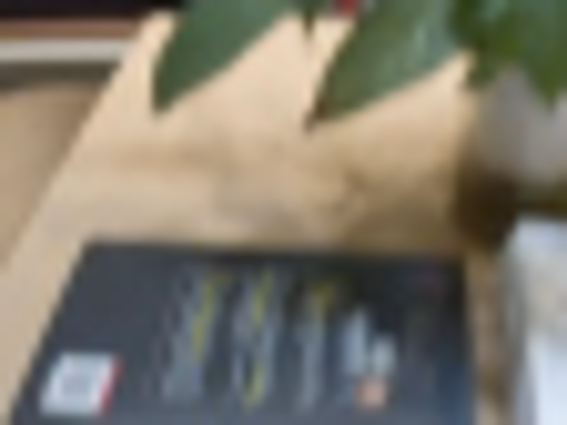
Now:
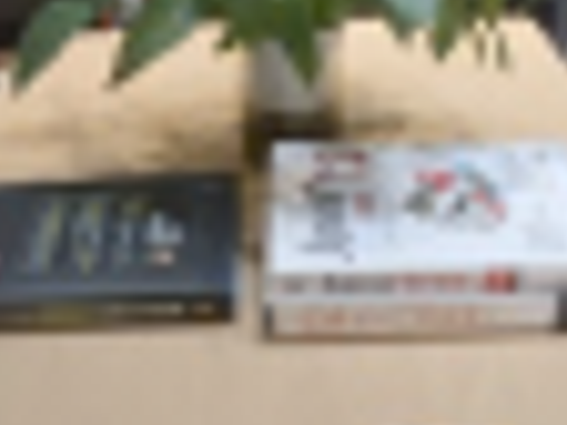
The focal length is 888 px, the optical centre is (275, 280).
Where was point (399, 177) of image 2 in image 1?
out of view
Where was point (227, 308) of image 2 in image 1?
out of view
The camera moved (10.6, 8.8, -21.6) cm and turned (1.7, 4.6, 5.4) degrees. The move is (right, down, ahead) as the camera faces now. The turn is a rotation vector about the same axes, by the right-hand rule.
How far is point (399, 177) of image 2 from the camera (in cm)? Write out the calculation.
Same point in image 1: out of view, so can't triangulate
Depth by eye ≈ 72.7 cm
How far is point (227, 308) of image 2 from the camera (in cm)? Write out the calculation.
Same point in image 1: out of view, so can't triangulate
Depth by eye ≈ 65.5 cm
